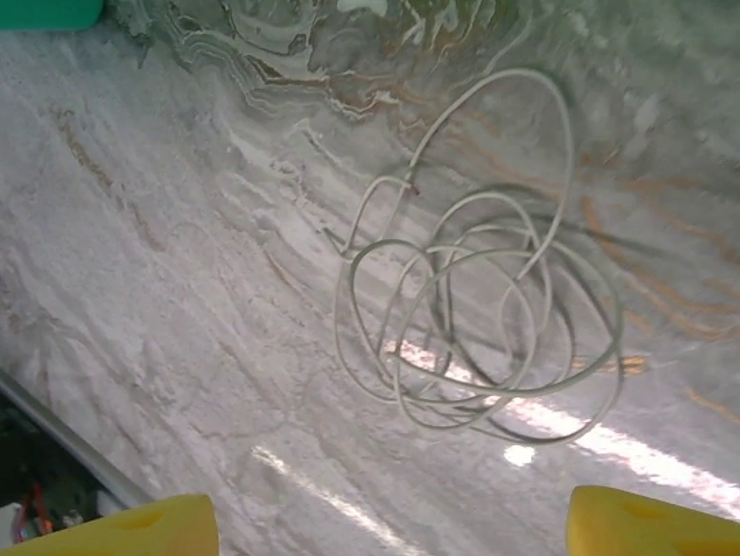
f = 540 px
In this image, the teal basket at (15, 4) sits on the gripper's left.
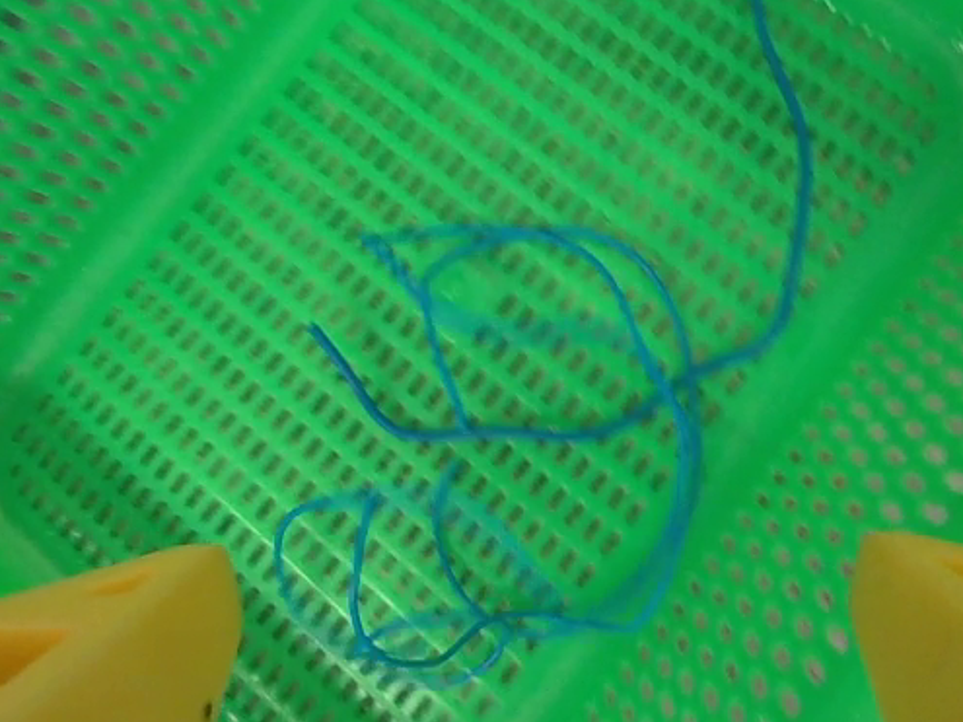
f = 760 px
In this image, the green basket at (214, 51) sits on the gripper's left.
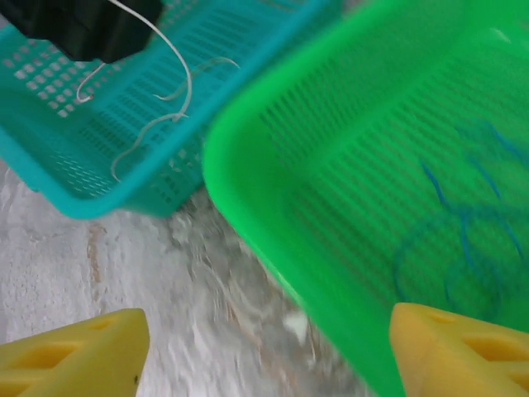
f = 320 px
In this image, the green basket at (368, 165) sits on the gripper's right.
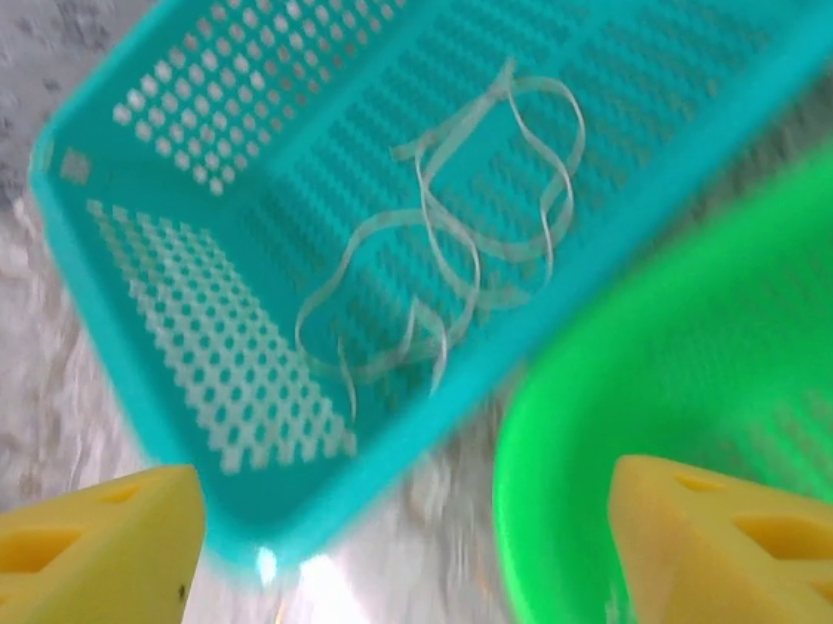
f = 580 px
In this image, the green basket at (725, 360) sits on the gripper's right.
